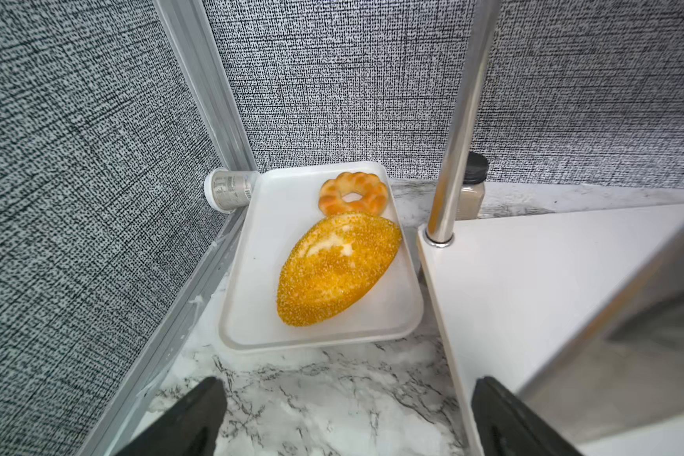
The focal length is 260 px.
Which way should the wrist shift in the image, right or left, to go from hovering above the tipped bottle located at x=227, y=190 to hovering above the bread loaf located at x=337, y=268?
right
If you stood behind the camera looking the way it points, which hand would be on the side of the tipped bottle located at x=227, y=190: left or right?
left
